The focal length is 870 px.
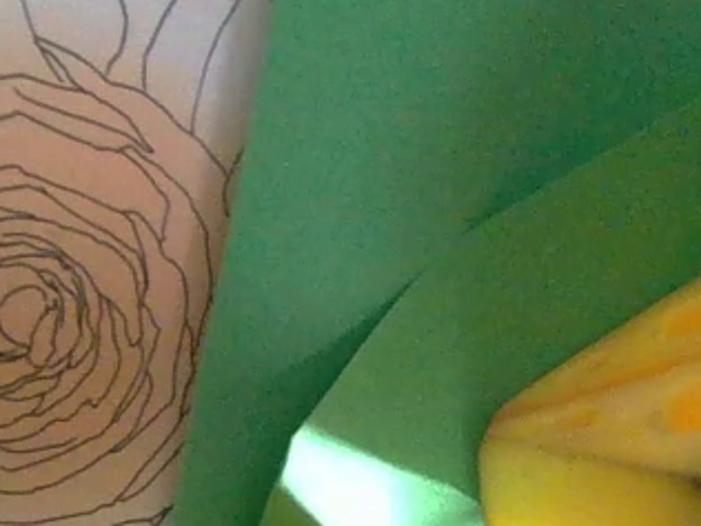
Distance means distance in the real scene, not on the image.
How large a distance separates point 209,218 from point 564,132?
0.141 feet

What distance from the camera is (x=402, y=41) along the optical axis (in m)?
0.09

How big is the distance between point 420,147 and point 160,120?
2.6 centimetres

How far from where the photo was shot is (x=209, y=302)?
0.269ft

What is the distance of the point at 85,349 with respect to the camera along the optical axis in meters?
0.08

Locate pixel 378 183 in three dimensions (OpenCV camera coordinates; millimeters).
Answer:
(3, -8, 87)

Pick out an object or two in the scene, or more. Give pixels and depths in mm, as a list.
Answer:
- green paper (424, 85): 89 mm

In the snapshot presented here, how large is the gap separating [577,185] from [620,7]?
2.2 cm

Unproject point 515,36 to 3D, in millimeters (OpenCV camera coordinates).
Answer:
(18, -24, 95)

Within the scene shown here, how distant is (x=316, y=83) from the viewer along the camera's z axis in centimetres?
8.4

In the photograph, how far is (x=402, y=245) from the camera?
3.51 inches

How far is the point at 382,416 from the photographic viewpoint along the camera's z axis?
0.09 meters

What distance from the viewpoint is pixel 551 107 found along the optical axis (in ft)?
0.32

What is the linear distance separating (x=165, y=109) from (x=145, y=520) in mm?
38

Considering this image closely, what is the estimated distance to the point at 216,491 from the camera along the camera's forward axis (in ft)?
0.27
